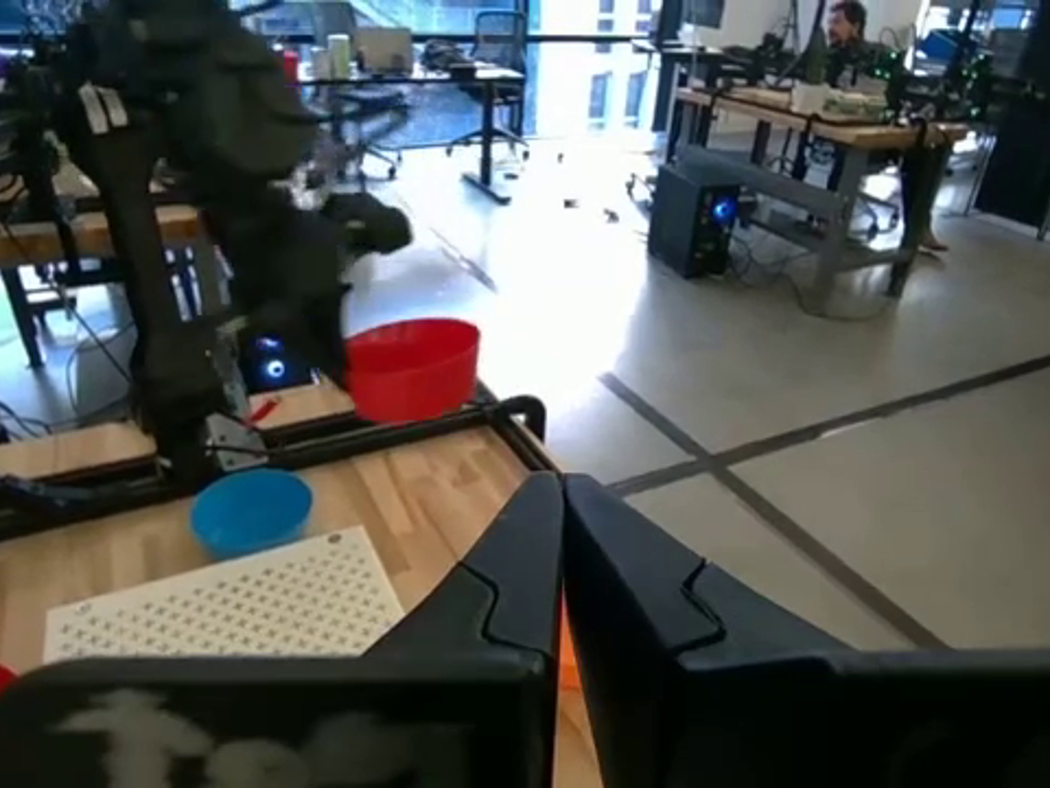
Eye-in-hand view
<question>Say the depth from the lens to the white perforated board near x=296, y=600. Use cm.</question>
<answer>Its depth is about 48.9 cm.</answer>
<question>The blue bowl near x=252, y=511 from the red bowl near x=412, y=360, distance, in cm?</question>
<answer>They're about 31.1 cm apart.</answer>
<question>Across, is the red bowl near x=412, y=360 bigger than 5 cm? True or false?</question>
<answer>True.</answer>
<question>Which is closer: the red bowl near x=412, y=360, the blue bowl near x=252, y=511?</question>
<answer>Pretty sure it's the red bowl.</answer>
